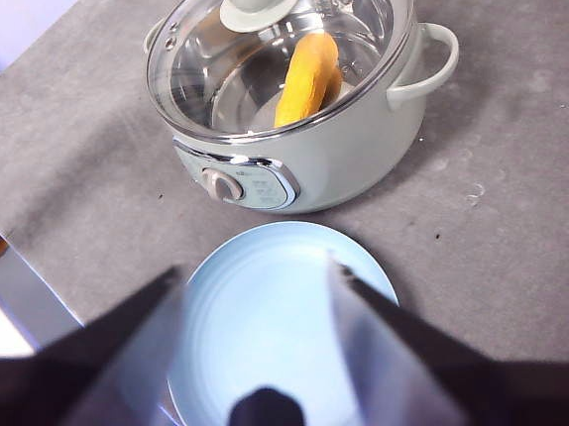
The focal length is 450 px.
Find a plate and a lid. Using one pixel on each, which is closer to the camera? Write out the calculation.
Plate: pixel (259, 329), depth ≈ 39.0 cm
Lid: pixel (222, 52), depth ≈ 47.9 cm
Compare the depths: 39.0 < 47.9
Closer to the camera: plate
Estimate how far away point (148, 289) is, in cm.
10.8
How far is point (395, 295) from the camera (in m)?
0.350
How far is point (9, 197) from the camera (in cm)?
60.8
